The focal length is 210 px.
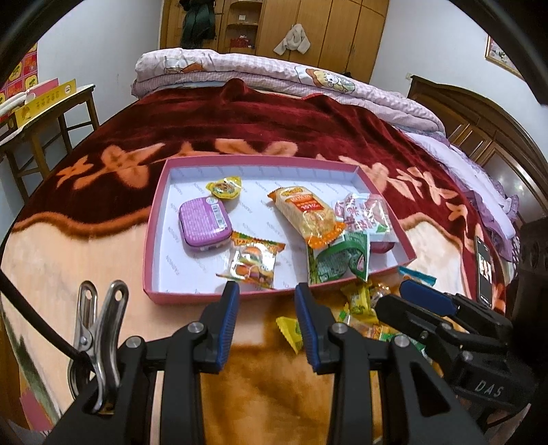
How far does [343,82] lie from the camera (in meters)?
0.83

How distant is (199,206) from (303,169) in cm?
15.8

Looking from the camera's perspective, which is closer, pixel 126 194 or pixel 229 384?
pixel 229 384

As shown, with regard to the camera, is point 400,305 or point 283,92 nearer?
point 400,305

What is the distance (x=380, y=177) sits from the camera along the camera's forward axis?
0.35 m

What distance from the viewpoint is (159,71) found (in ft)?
2.16

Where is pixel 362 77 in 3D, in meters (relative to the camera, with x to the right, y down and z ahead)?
(1.350, -2.167, 2.065)

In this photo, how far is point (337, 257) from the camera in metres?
0.18

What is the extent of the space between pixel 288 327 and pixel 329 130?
53.2 cm

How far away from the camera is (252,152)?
1.070 feet

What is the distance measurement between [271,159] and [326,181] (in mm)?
94

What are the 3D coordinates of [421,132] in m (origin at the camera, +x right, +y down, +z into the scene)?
(0.990, -0.646, 0.937)

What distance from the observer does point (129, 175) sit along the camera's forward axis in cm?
23.7

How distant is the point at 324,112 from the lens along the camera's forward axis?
646 mm

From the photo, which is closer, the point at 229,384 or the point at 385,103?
the point at 229,384

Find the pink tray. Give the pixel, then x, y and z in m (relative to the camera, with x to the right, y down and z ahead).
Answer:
(156,236), at (-0.104, 0.002, 0.181)

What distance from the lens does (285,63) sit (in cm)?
78.6
